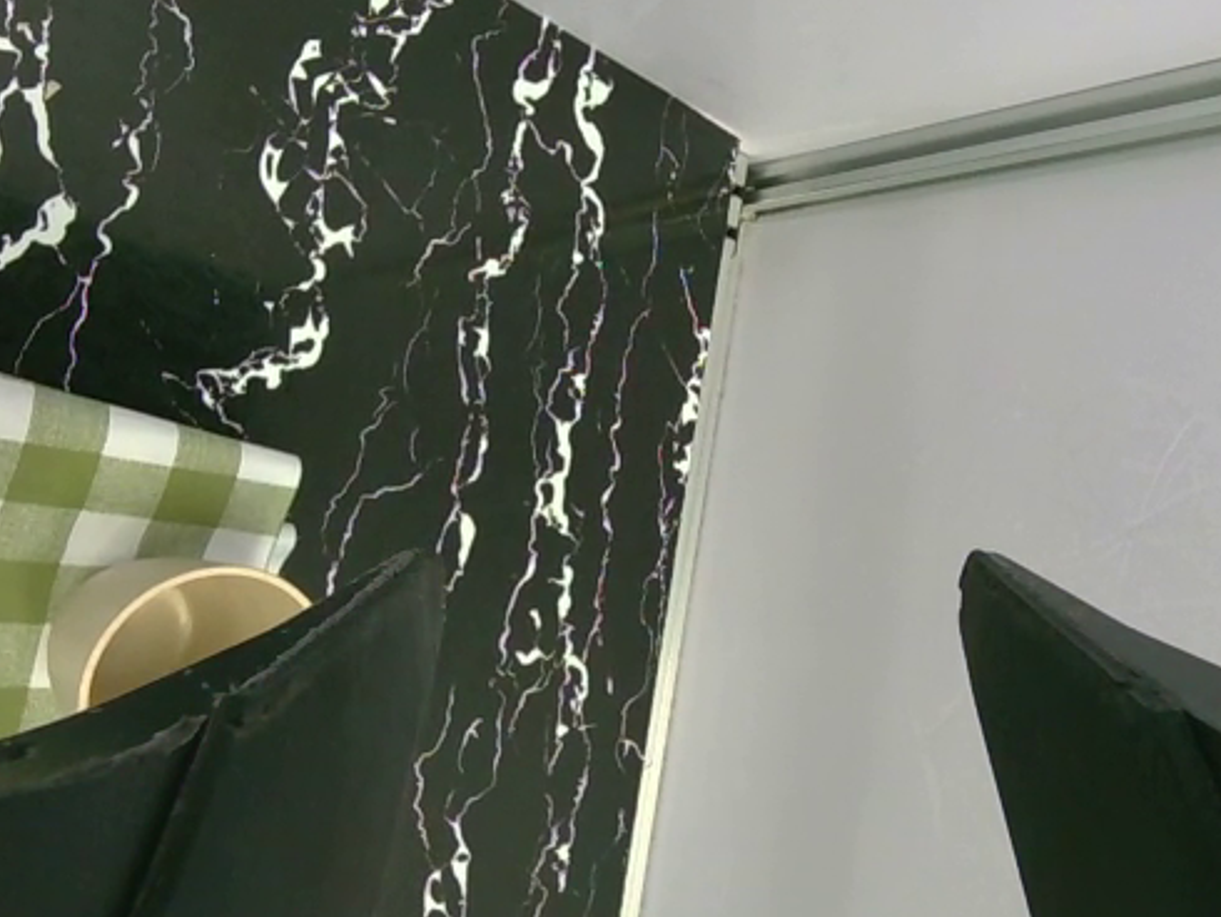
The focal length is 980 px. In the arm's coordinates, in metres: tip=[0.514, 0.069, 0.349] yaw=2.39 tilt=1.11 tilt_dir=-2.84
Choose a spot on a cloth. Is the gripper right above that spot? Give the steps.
Cloth: at (36, 489)
Spot straight below the gripper: (125, 503)
Offset right in the image: about -0.029 m
Offset up in the image: about 0.007 m
Image right, in the arm's axes = (cos(yaw), sin(yaw)) = (cos(2.39), sin(2.39)) = (-0.731, 0.683)
Image up, in the arm's axes = (-sin(yaw), cos(yaw)) = (-0.683, -0.731)
Move = offset right * image right + offset up * image up = -0.029 * (-0.731, 0.683) + 0.007 * (-0.683, -0.731) = (0.016, -0.025) m
Target = tip + move = (0.514, 0.069) + (0.016, -0.025) = (0.530, 0.044) m
Distance to move = sqrt(0.016^2 + (-0.025)^2) = 0.030 m
Lined up (within 0.02 m)? 0.030 >= 0.02, so no
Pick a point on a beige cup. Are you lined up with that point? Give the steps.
Beige cup: at (163, 639)
Spot straight below the gripper: (125, 503)
Offset right in the image: about 0.017 m
Offset up in the image: about -0.056 m
Image right, in the arm's axes = (cos(yaw), sin(yaw)) = (cos(2.39), sin(2.39)) = (-0.731, 0.683)
Image up, in the arm's axes = (-sin(yaw), cos(yaw)) = (-0.683, -0.731)
Move = offset right * image right + offset up * image up = 0.017 * (-0.731, 0.683) + (-0.056) * (-0.683, -0.731) = (0.026, 0.053) m
Target = tip + move = (0.514, 0.069) + (0.026, 0.053) = (0.540, 0.122) m
Distance to move = sqrt(0.026^2 + 0.053^2) = 0.059 m
Lined up (within 0.02 m)? 0.059 >= 0.02, so no
